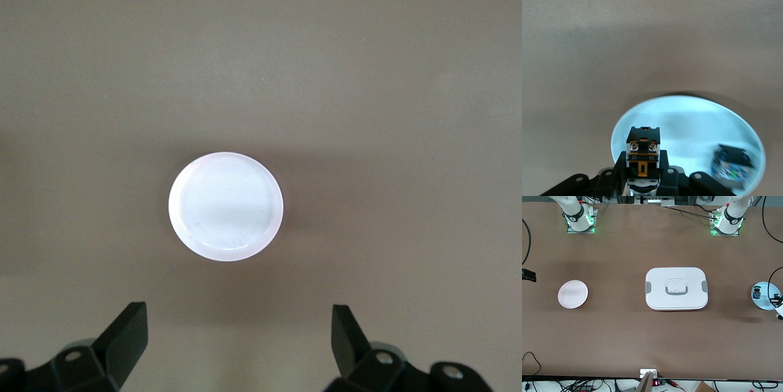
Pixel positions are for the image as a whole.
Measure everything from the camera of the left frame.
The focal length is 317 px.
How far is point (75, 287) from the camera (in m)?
0.556
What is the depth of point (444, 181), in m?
0.536
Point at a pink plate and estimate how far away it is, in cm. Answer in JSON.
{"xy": [226, 205], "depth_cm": 52.6}
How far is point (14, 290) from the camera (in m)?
0.552
